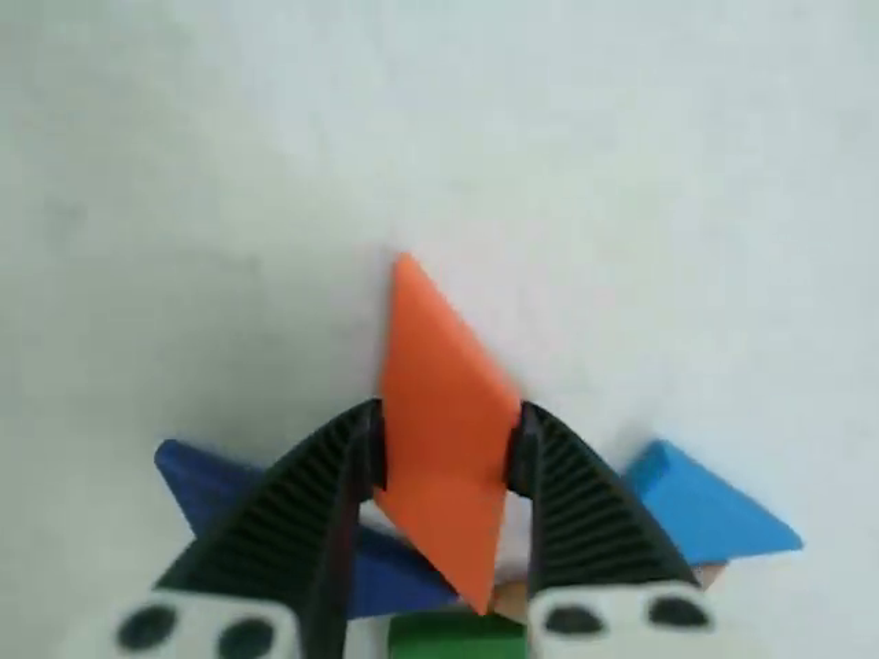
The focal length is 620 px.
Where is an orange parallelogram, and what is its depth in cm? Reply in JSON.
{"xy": [440, 352], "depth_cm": 11.2}
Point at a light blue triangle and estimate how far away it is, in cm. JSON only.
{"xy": [709, 507], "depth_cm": 11.8}
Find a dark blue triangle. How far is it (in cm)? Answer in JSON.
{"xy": [206, 481], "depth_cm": 11.6}
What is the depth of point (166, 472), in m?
0.116
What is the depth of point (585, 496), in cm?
9.6
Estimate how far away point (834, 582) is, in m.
0.135
